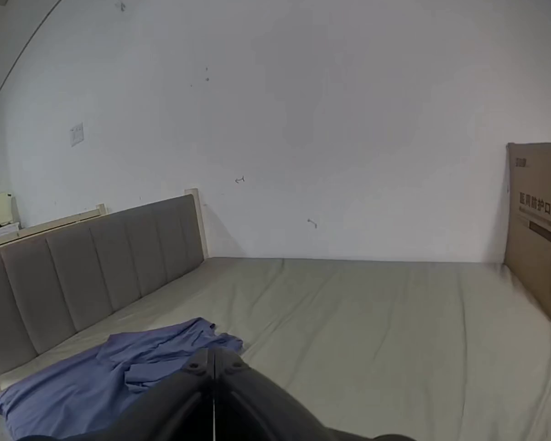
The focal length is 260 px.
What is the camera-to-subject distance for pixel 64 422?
10.70 inches

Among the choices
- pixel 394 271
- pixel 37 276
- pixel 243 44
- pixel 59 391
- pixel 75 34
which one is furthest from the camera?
pixel 75 34

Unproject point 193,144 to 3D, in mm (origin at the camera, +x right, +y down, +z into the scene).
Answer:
(-423, -411, 1299)

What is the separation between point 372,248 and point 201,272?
0.79 meters

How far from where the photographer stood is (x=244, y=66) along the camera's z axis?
1.12m

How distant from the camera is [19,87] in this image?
1.88 metres

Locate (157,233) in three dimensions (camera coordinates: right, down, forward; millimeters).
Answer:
(-502, 51, 1027)

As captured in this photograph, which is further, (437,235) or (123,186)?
(123,186)

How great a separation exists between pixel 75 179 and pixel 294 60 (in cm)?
190.9

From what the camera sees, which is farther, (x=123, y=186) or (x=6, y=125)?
(x=6, y=125)

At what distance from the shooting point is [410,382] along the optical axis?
42.1 centimetres

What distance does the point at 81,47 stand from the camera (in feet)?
4.59

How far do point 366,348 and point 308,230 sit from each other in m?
0.70

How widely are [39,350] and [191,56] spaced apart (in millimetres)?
1505

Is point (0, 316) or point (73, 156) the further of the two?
point (73, 156)

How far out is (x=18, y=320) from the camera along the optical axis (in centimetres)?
43.4

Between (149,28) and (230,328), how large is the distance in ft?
5.68

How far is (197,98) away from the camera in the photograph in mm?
1231

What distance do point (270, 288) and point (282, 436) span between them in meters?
0.90

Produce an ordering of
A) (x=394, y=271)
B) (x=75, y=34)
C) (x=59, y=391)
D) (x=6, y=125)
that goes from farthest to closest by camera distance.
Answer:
(x=6, y=125) > (x=75, y=34) > (x=394, y=271) > (x=59, y=391)

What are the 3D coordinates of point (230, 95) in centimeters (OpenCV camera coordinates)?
(-19.3, -61.7, 117.8)

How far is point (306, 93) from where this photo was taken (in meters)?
1.07

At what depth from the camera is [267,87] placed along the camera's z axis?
43.87 inches
